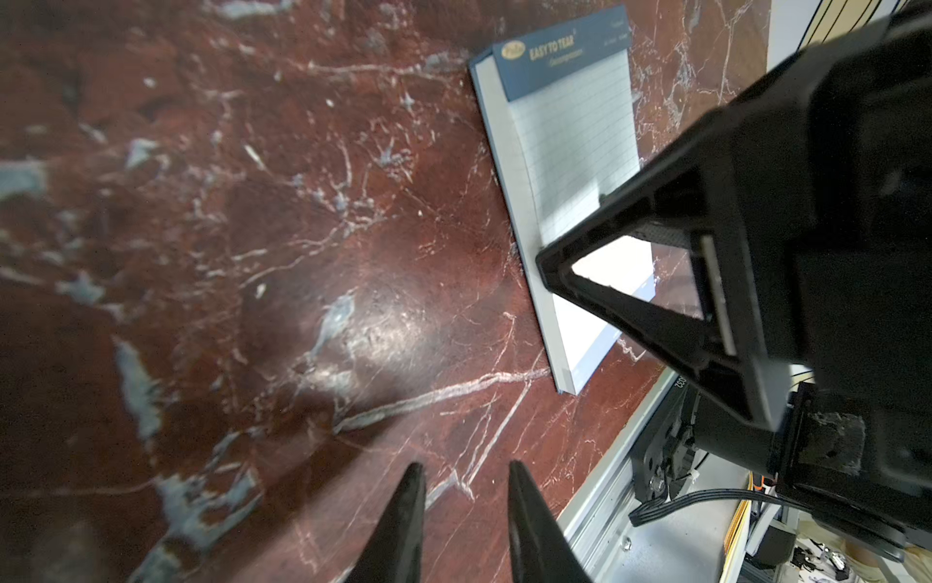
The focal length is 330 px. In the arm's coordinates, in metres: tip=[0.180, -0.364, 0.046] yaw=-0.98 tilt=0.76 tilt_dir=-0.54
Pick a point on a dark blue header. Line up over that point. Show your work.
Dark blue header: at (535, 59)
Spot straight below the gripper: (408, 427)
Error right in the picture ≈ 0.052 m
Error up in the picture ≈ 0.125 m
Picture right, in the arm's axes = (cos(yaw), sin(yaw)) = (cos(-0.98), sin(-0.98)) = (0.557, -0.830)
Picture up, in the arm's axes = (-sin(yaw), cos(yaw)) = (0.830, 0.557)
Move = error right × picture right + error up × picture up = 0.052 × (0.557, -0.830) + 0.125 × (0.830, 0.557) = (0.133, 0.026) m
New position = tip + move = (0.180, -0.364) + (0.133, 0.026) = (0.313, -0.338) m
Distance to move = √(0.133² + 0.026²) = 0.136 m
Lined up before the move (within 0.02 m)? 0.136 ≥ 0.02, so no
